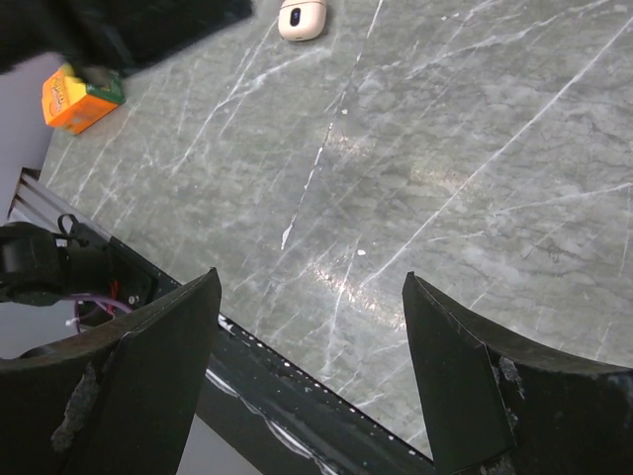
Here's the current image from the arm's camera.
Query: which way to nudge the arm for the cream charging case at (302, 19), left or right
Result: Left.
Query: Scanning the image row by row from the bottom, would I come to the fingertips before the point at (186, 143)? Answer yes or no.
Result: Yes.
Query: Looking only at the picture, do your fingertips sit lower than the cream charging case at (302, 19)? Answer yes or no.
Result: Yes.
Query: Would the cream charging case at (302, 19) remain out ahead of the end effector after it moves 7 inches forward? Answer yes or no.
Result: Yes.
